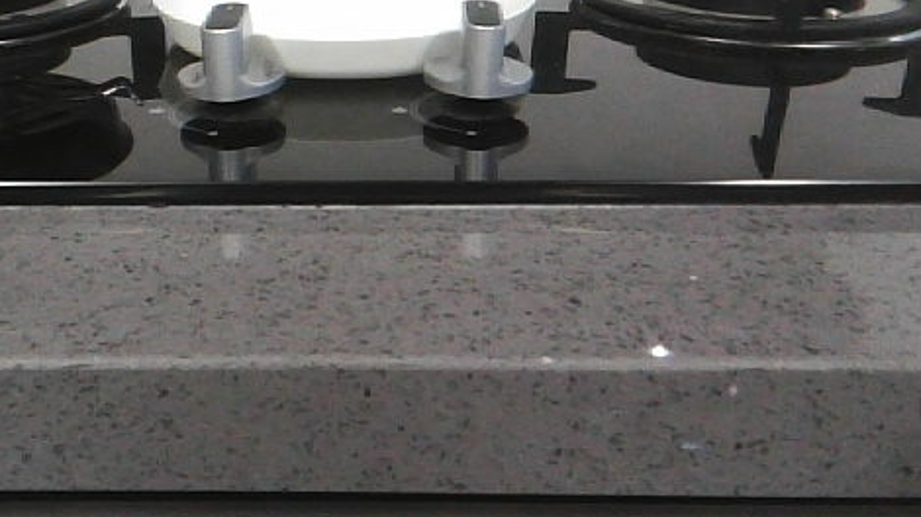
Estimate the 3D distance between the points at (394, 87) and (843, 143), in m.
0.610
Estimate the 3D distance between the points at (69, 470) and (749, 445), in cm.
17.1
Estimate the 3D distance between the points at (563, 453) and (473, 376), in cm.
3.3
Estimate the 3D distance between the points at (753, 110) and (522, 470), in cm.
69.4
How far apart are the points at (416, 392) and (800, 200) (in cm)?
15.6
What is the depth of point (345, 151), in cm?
86.1
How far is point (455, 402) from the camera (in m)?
0.236
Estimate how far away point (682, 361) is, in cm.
23.2
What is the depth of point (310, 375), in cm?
23.4
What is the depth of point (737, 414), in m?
0.236
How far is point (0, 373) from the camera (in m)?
0.235
